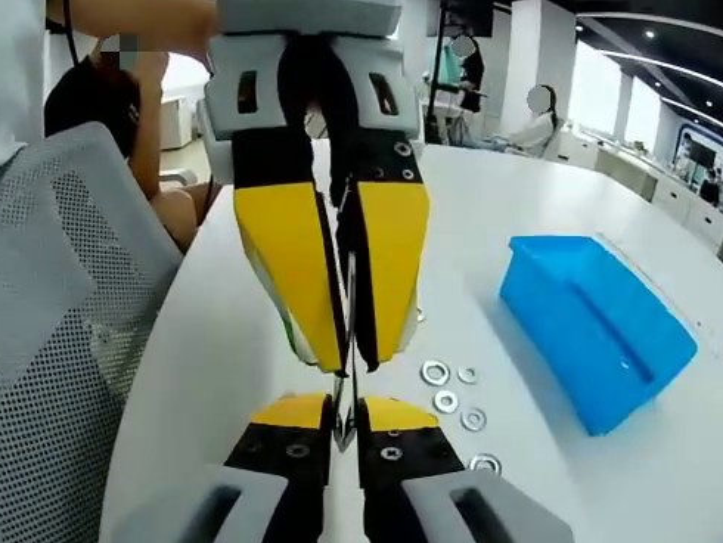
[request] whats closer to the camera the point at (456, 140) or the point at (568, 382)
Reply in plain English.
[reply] The nearer to the camera, of the point at (456, 140) and the point at (568, 382), is the point at (568, 382).
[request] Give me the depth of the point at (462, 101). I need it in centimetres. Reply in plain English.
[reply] The range from the camera to the point at (462, 101) is 204.8cm.
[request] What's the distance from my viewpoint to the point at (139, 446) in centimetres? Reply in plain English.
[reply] The point at (139, 446) appears at a camera distance of 11.7cm.
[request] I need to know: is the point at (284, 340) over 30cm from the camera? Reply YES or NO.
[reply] NO
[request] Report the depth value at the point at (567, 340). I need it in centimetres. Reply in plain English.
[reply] The point at (567, 340) sits 17.4cm from the camera.
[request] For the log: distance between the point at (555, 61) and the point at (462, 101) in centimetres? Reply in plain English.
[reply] Measured in 3D, the distance from the point at (555, 61) to the point at (462, 101) is 247.4cm.
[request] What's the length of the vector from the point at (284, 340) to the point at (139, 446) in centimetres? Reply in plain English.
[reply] As the crow flies, the point at (284, 340) to the point at (139, 446) is 11.8cm.
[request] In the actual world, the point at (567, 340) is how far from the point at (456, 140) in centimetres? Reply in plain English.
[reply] Taking depth into account, the point at (567, 340) and the point at (456, 140) are 236.3cm apart.
